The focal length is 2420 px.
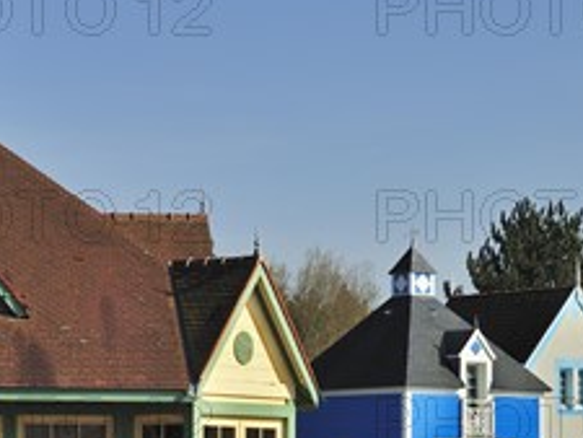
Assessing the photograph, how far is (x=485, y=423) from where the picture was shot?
67.8 meters

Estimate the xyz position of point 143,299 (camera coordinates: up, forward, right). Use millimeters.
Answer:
(-1285, 38786, -2361)

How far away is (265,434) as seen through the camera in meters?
39.0

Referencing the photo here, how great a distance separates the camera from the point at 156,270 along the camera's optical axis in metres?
39.5

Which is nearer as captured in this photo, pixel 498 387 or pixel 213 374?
pixel 213 374

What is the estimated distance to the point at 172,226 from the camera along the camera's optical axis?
41.8m

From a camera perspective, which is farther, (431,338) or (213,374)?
(431,338)

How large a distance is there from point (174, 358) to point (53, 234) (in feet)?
12.5

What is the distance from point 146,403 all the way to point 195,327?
1.72m

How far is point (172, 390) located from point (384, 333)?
32.1 metres

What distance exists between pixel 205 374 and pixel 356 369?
3089cm

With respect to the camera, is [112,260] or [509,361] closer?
[112,260]

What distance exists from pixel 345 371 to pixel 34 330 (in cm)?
3069

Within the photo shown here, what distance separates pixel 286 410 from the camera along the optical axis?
39.2m

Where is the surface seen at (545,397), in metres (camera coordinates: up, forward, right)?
(-5.14, 70.30, 7.28)

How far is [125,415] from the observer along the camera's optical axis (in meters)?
37.4

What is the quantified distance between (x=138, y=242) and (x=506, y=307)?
35295 millimetres

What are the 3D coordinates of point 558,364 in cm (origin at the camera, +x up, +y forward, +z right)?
(-432, 7269, 791)

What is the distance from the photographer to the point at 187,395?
36.9 m

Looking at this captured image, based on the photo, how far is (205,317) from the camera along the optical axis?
38102mm

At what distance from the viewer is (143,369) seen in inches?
1462
